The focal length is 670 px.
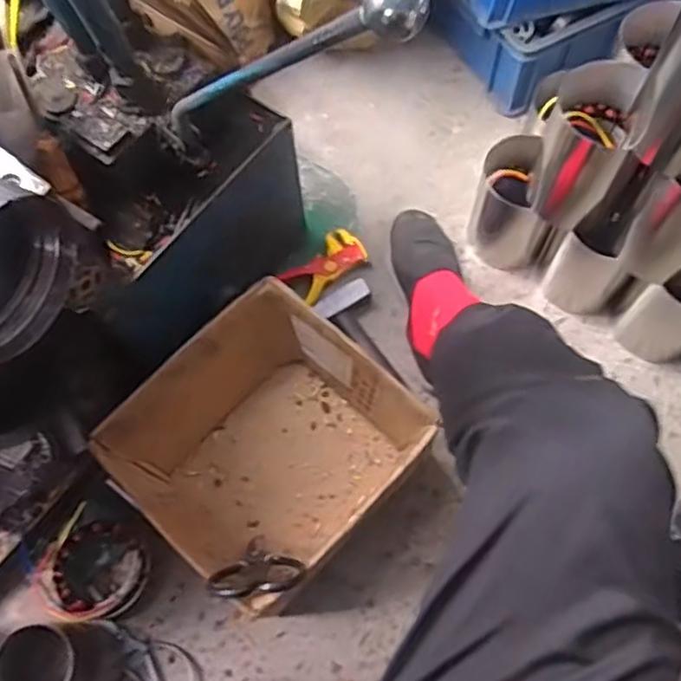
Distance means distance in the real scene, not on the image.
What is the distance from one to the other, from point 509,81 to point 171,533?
33.74 inches

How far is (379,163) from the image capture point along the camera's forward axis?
3.630 ft

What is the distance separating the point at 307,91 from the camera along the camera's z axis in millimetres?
1197

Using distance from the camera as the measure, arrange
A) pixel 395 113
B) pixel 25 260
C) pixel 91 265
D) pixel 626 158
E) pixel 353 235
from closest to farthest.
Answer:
1. pixel 25 260
2. pixel 91 265
3. pixel 626 158
4. pixel 353 235
5. pixel 395 113

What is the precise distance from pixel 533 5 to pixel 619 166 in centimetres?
37.9

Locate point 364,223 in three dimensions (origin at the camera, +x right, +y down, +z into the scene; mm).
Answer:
(38, -186, 1052)

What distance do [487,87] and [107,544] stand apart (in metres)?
0.940

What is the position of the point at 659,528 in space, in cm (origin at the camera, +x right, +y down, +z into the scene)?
(21.4, 12.6, 44.5)

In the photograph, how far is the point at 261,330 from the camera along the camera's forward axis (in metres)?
0.866

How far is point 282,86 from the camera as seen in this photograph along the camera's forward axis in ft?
3.921

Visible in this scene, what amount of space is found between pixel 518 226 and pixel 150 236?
52.9cm

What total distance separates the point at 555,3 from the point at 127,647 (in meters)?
1.076

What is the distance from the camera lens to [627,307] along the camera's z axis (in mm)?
935

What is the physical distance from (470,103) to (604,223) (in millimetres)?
415

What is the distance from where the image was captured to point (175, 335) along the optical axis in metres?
0.860

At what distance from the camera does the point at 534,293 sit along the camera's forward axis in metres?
0.996

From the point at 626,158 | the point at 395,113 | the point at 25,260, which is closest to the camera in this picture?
the point at 25,260

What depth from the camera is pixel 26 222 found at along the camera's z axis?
0.472 m

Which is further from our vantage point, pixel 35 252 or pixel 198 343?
pixel 198 343

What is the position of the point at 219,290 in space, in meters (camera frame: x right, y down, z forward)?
(-0.161, -0.066, 0.885)

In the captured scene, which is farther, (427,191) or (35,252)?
(427,191)

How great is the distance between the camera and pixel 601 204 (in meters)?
0.819

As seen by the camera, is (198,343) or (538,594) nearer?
(538,594)
